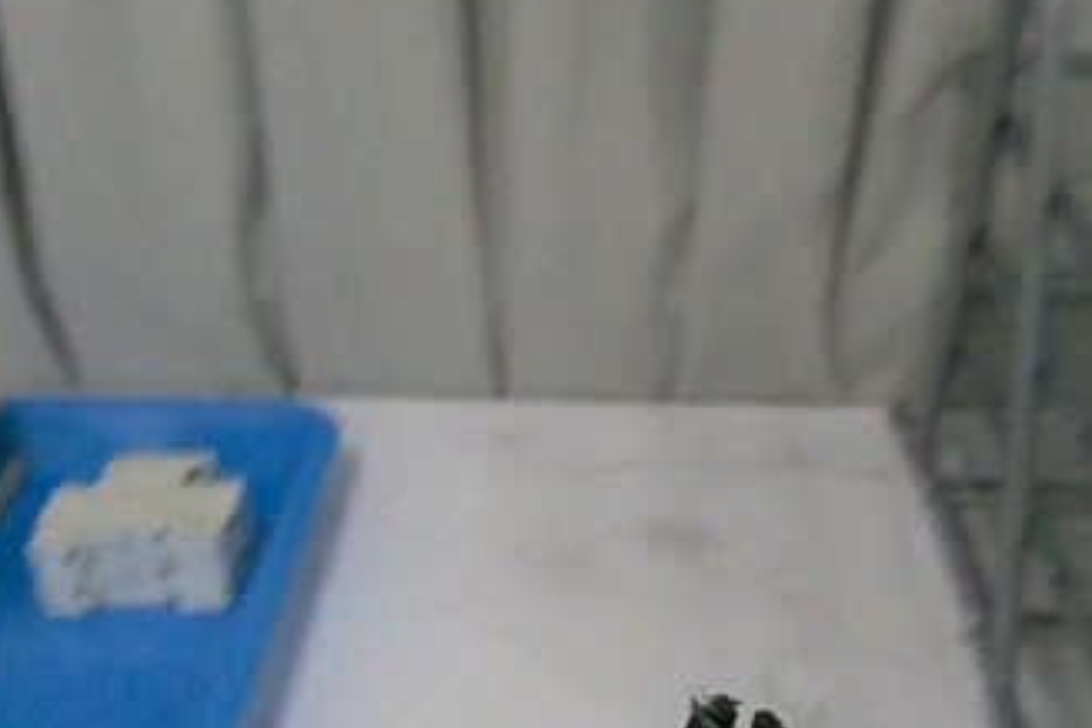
The width across the white component @ x=145, y=539 works out to 8.2cm.
Relative to the camera, the white component @ x=145, y=539 sits at a depth of 51.9cm.
